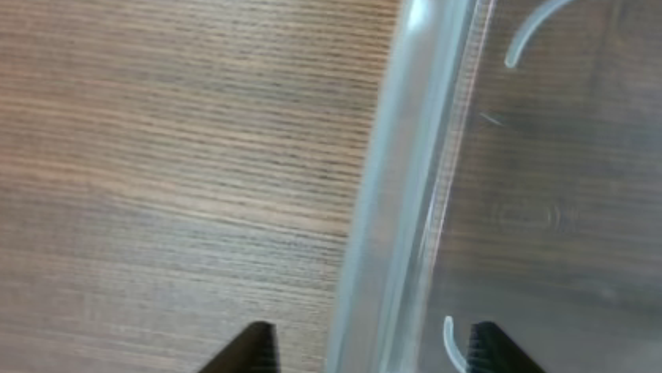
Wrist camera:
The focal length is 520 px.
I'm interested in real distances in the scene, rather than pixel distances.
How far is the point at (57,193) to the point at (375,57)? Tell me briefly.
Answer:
Somewhere around 13cm.
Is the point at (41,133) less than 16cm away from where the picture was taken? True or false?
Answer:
false
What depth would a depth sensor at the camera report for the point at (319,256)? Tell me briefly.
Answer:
19cm or so.
